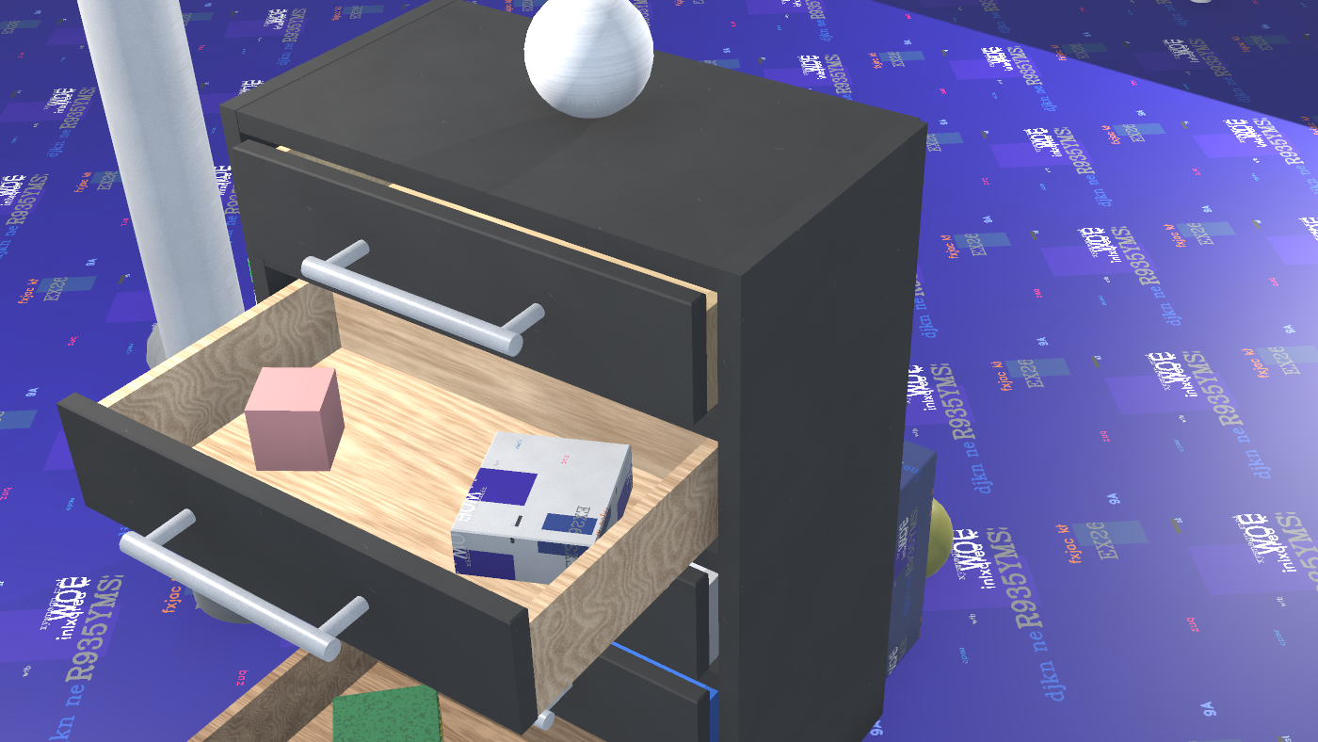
Prompt: Estimate depth: the cube seen at x=295, y=419. Measure in centimetres. Leave out the unit.
Response: 86.2

Prompt: the depth at the ball seen at x=588, y=56, in centimetres? Leave out the unit.
Response: 81.0

Prompt: Estimate the distance that separates the cube seen at x=295, y=419 and the spot at x=890, y=558. Measure in centimetres. Leave out the unit.
Response: 37.3

Prompt: Depth comparison between the box seen at x=539, y=506 and the spot at x=890, y=558: which is farther?
Response: spot at x=890, y=558

